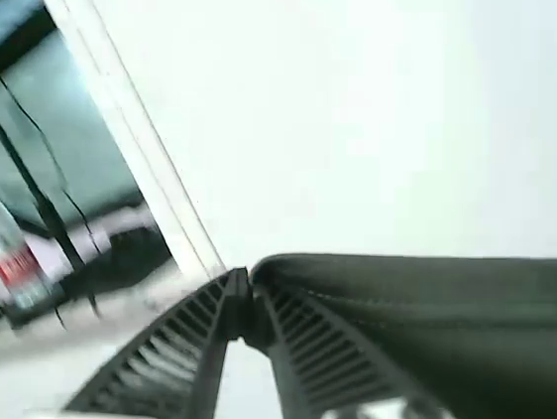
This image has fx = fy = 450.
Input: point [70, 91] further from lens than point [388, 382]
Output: yes
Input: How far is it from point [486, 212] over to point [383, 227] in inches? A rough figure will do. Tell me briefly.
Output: Taking depth into account, point [486, 212] and point [383, 227] are 4 inches apart.
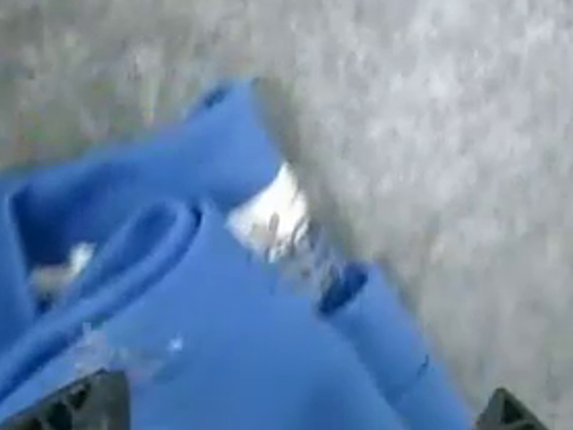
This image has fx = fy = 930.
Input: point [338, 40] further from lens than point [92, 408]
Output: yes
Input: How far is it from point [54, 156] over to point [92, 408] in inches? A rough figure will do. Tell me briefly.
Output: Taking depth into account, point [54, 156] and point [92, 408] are 2 inches apart.
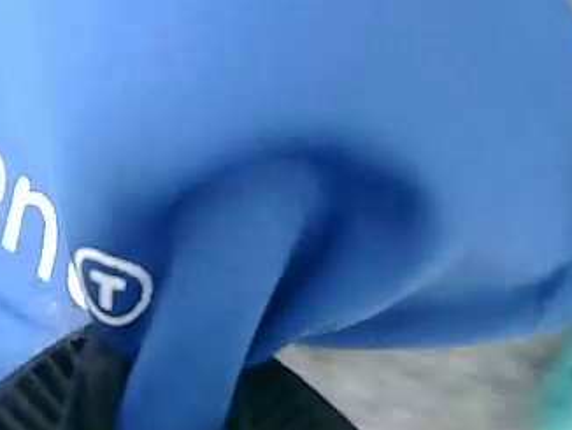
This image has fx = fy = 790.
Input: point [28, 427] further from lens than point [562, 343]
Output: no
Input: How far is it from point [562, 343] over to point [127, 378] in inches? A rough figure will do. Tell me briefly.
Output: Taking depth into account, point [562, 343] and point [127, 378] are 6 inches apart.
